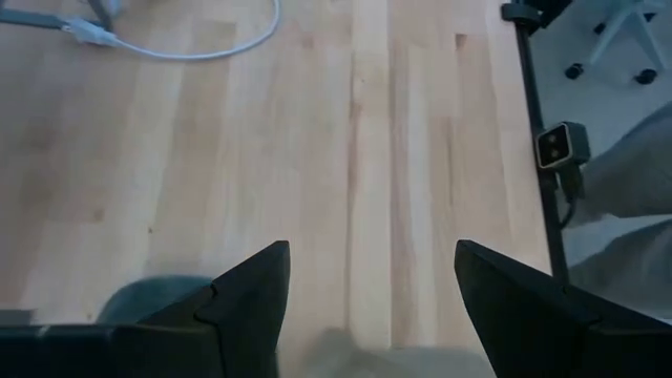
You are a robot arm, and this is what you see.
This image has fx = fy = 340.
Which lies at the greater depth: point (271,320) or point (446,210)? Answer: Point (446,210)
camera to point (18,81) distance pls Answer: About 34.5 centimetres
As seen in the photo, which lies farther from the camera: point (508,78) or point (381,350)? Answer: Point (508,78)
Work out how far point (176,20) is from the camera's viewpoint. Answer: About 39.7 centimetres
